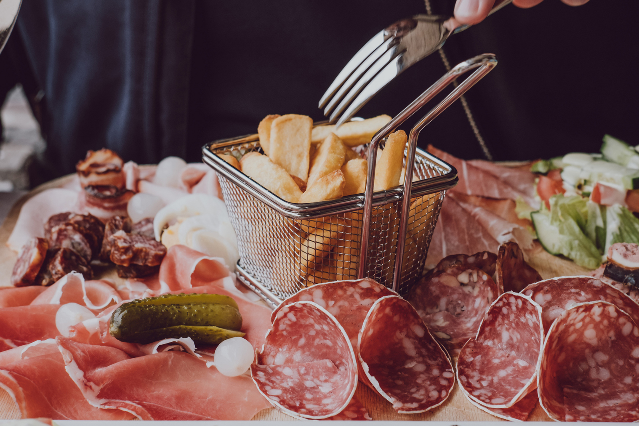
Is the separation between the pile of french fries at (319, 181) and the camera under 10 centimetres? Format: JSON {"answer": false}
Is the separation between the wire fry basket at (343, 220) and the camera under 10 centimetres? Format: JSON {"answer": false}
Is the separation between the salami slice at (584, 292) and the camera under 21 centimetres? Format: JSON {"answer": false}
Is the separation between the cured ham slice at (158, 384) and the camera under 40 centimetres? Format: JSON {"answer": true}
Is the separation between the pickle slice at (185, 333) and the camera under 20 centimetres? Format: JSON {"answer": false}
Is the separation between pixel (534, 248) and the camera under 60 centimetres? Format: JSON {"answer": true}
